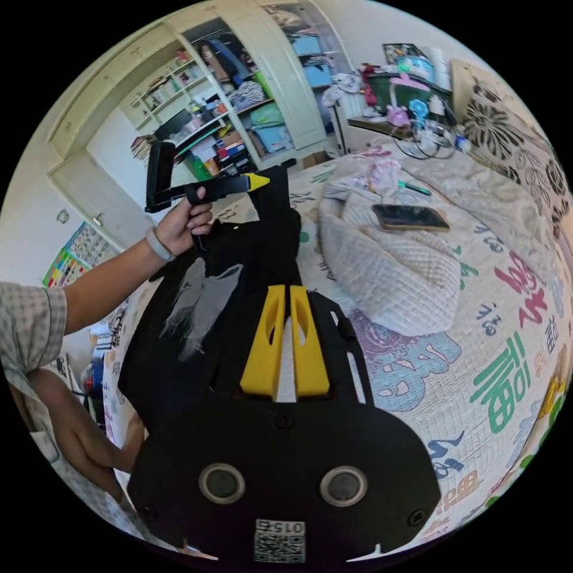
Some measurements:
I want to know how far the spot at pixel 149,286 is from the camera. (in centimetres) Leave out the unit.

50.6

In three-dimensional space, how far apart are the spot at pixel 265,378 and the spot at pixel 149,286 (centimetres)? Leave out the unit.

67.7

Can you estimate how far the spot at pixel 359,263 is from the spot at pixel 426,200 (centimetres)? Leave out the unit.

29.8

